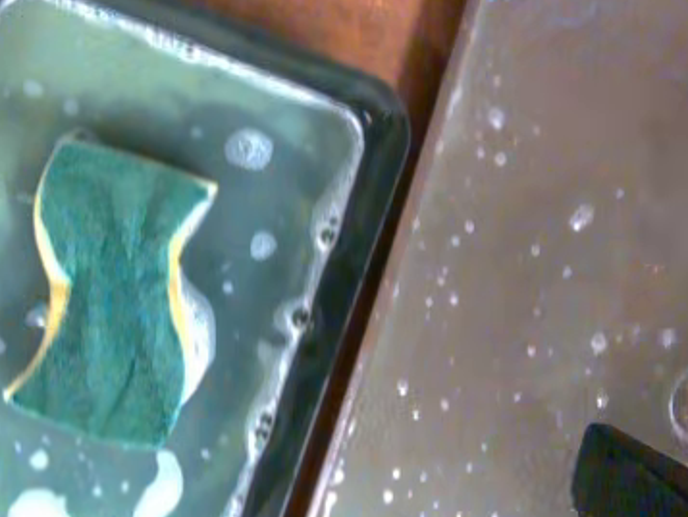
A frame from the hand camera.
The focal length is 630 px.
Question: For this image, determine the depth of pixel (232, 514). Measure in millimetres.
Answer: Approximately 293 millimetres.

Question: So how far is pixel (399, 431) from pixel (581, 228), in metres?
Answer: Approximately 0.143 metres.

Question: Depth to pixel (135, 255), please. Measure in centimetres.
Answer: Approximately 24.6 centimetres.

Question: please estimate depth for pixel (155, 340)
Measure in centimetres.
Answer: Approximately 24.8 centimetres.

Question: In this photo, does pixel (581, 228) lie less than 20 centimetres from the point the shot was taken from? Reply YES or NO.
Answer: NO.

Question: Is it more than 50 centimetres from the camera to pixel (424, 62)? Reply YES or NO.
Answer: NO.

